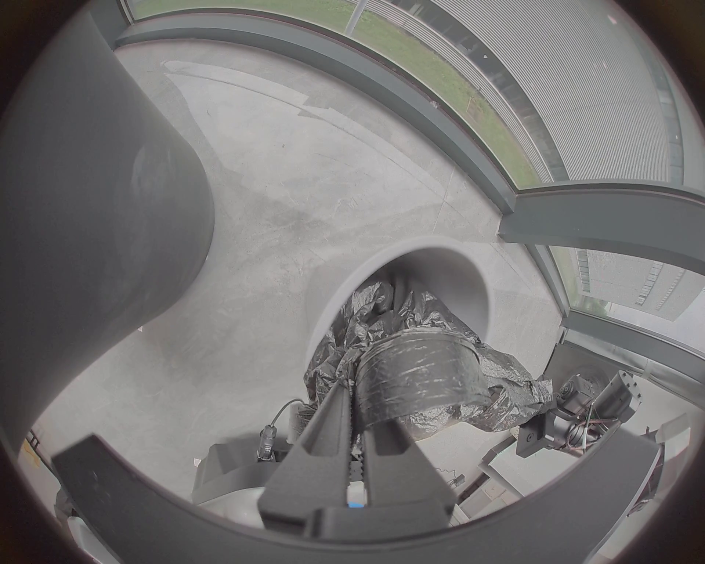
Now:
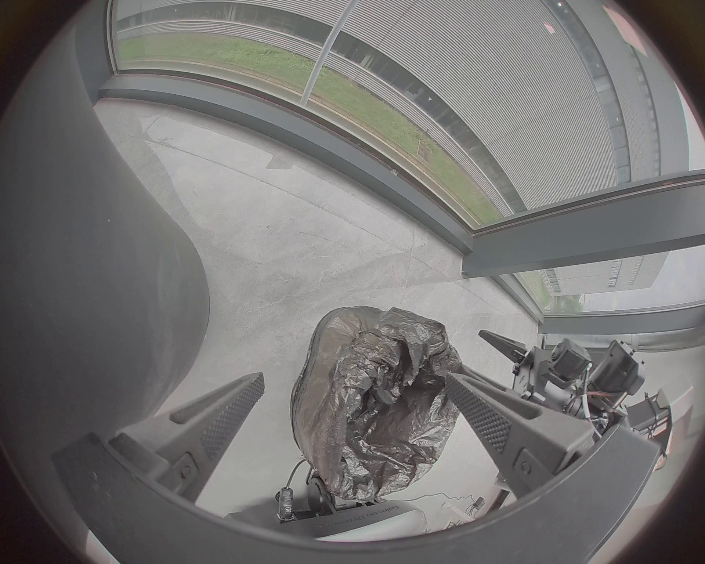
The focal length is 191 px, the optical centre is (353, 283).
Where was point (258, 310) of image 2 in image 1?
[264, 234]
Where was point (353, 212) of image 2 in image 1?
[383, 140]
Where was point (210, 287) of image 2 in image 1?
[216, 206]
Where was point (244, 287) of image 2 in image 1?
[251, 208]
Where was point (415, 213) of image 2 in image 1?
[454, 154]
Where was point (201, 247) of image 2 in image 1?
[211, 166]
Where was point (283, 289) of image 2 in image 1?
[293, 214]
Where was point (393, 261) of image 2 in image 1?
[423, 202]
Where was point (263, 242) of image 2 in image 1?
[276, 161]
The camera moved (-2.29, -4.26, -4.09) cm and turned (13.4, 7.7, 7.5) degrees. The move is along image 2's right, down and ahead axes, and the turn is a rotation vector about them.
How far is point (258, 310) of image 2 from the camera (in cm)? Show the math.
Match in image 1: (264, 234)
Lens distortion: too large to triangulate
Depth ≈ 33.5 cm
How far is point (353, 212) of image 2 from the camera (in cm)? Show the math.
Match in image 1: (383, 140)
Lens distortion: too large to triangulate
Depth ≈ 44.4 cm
